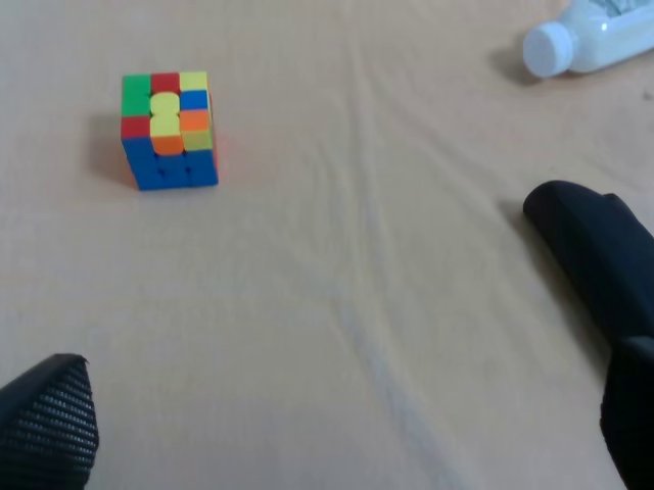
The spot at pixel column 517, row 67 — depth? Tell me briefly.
Somewhere near 21.0 inches.
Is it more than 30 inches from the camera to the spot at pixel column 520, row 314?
no
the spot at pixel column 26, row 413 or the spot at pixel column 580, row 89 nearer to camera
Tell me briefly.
Pretty sure it's the spot at pixel column 26, row 413.
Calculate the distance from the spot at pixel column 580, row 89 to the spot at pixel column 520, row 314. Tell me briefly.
Looks like 8.9 inches.
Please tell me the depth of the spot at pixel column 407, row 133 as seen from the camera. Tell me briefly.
About 19.2 inches from the camera.
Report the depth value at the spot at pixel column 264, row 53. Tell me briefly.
Around 20.7 inches.
